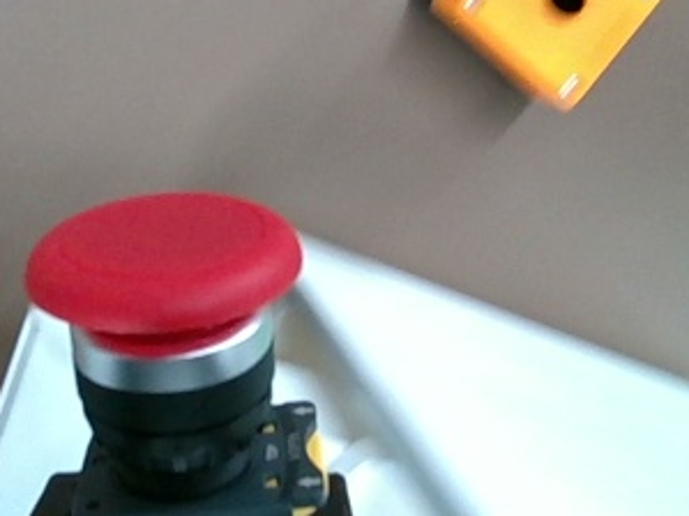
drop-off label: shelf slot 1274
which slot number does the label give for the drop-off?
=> slot 1274
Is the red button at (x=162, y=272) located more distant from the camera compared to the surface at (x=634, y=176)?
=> No.
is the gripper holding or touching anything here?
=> no gripper fingers are in view, and nothing can be seen being held.
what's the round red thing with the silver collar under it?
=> it's a mushroom-style push button, like an emergency stop.
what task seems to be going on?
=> not clear, maybe reaching toward a push button
